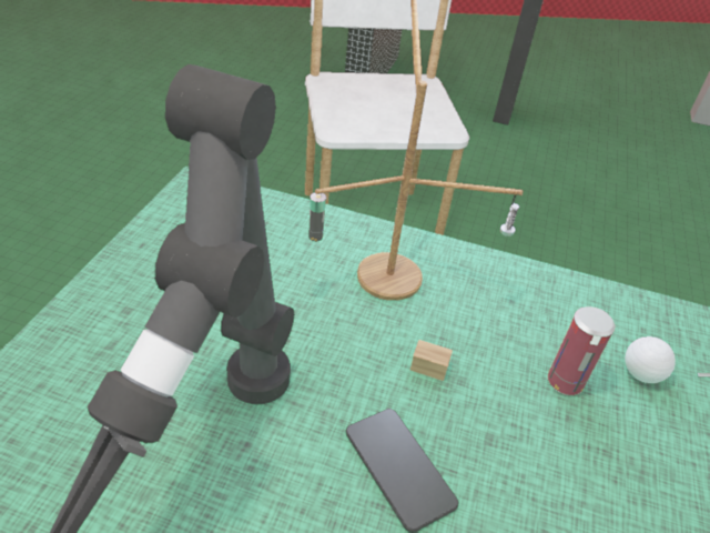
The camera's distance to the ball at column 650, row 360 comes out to 0.911 m.
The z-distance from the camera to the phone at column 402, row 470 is 0.797 m.
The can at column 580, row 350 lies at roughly 0.857 m from the camera.
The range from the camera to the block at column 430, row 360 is 0.902 m.
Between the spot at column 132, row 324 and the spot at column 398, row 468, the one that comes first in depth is the spot at column 398, row 468.
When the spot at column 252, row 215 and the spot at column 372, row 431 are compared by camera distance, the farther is the spot at column 372, row 431.
